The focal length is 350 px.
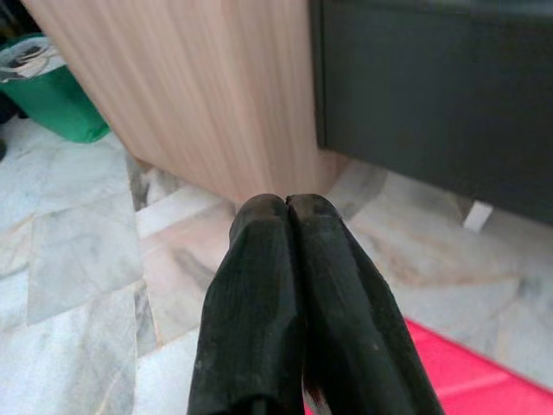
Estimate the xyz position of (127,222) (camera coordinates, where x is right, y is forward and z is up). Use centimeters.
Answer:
(-43.3, 102.8, -5.7)

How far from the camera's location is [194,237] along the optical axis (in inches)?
37.74

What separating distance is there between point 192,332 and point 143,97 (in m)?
0.540

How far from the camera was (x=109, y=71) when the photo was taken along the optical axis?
29.16 inches

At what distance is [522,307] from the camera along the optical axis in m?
0.734

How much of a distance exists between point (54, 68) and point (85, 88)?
1.317ft

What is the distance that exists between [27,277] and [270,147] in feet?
2.715

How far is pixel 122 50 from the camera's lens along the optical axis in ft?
2.118

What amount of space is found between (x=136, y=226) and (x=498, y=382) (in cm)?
93.5

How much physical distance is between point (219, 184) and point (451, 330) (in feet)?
2.010

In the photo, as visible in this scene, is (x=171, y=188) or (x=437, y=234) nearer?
(x=437, y=234)

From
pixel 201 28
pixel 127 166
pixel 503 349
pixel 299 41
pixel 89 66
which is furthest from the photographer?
pixel 127 166

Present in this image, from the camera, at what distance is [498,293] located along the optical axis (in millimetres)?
758

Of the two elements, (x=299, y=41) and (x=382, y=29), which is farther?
(x=299, y=41)

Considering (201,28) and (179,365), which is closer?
(201,28)

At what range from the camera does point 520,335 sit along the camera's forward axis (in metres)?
0.700

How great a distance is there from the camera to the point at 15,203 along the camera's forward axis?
1.156 m

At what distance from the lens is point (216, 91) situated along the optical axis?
22.44 inches

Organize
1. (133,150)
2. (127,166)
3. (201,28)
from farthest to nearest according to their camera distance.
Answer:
1. (127,166)
2. (133,150)
3. (201,28)

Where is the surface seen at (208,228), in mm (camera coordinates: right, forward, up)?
(-181, 968, -70)

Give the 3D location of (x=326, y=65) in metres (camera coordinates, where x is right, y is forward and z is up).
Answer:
(0.094, 0.611, 0.245)

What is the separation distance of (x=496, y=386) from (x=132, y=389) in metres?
0.726

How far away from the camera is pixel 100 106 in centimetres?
91.9
